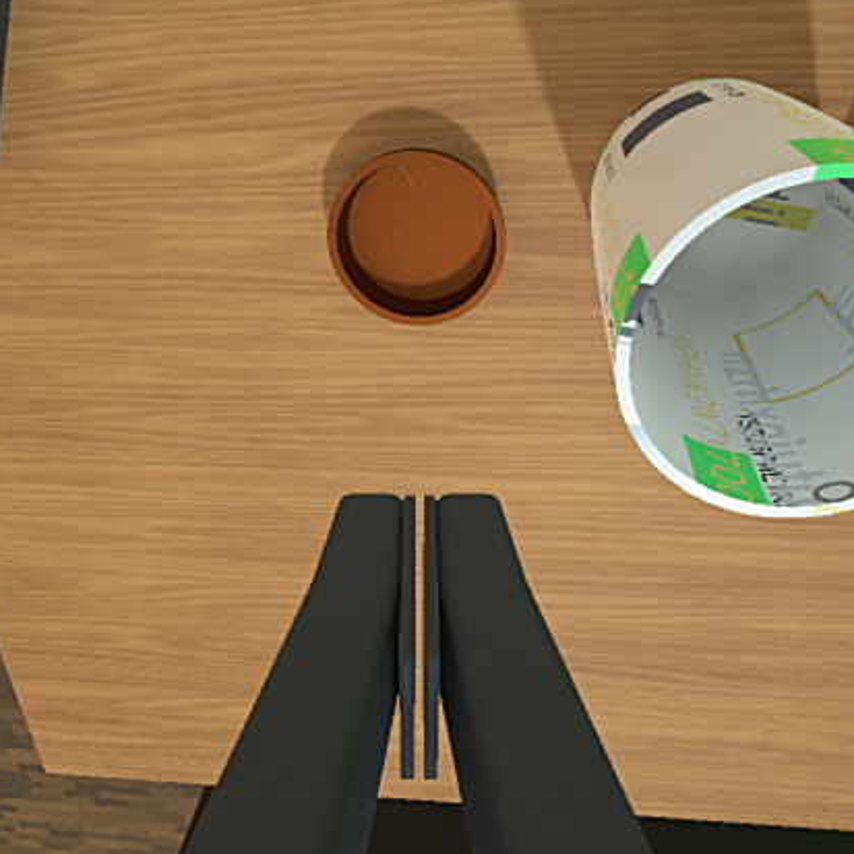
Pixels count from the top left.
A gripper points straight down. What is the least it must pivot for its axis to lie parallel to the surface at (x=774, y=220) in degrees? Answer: 90 deg
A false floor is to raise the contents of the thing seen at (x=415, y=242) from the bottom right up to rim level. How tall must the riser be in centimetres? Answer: 1.1 centimetres
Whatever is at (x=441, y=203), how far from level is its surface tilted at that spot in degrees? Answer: 0 deg
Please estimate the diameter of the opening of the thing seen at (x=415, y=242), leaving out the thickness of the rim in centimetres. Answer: 5.0 centimetres
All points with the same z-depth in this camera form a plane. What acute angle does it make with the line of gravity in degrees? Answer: 59 deg
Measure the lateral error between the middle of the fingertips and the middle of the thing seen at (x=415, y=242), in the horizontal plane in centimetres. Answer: 2.0 centimetres
